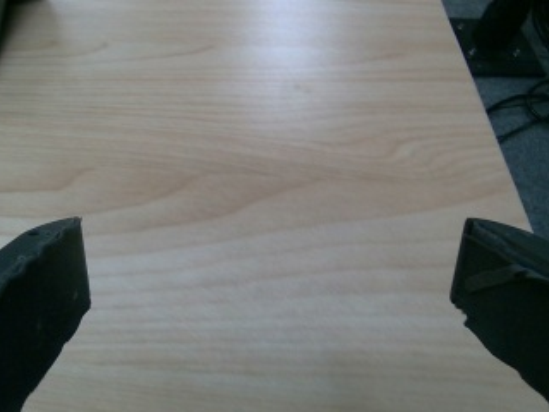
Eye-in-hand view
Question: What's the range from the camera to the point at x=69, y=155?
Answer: 17.3 centimetres

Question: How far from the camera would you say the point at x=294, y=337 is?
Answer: 13.7 centimetres

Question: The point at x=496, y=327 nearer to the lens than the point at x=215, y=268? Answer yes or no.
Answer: Yes

